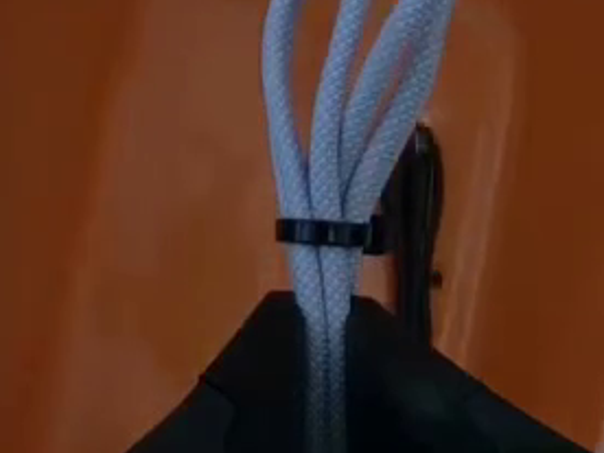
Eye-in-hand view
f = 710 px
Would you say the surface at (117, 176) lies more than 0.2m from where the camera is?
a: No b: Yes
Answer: b
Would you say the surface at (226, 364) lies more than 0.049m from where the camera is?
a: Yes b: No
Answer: a
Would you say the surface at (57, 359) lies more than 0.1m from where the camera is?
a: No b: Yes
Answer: b
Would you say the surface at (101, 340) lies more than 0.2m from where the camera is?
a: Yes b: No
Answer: a
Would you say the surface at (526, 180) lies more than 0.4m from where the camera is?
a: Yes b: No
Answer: b
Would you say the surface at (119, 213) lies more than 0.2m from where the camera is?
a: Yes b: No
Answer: a
